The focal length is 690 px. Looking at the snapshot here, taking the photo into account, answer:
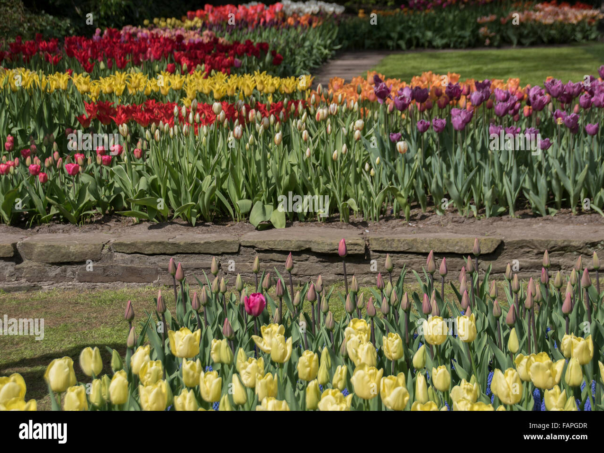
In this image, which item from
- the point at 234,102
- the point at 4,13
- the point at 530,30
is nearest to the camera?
the point at 234,102

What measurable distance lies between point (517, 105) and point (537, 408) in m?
3.29

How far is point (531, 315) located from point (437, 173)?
212cm

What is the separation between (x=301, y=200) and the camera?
460 centimetres

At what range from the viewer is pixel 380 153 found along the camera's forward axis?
4.76 meters

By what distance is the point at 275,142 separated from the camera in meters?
4.71

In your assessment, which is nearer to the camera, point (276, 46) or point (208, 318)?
point (208, 318)

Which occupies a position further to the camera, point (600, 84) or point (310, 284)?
point (600, 84)

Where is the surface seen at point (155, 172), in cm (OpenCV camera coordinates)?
(-99, -36, 463)

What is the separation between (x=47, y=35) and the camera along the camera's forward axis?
11320 millimetres

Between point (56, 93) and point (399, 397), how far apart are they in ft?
17.5

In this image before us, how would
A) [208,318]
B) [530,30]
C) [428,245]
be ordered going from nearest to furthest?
1. [208,318]
2. [428,245]
3. [530,30]

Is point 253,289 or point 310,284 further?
point 253,289

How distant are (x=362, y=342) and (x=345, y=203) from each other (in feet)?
8.09

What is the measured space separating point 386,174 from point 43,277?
2.30 metres

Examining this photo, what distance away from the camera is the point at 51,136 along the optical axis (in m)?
5.19

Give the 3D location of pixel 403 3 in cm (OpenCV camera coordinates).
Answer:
(376, -826, 2551)

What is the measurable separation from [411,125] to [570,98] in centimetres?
110

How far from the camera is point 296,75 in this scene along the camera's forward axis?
1101cm

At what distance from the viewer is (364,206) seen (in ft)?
15.0

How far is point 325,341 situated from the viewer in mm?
2476

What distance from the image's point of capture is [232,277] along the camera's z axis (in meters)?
4.12

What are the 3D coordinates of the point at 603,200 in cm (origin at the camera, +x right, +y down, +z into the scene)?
(193, -17, 441)
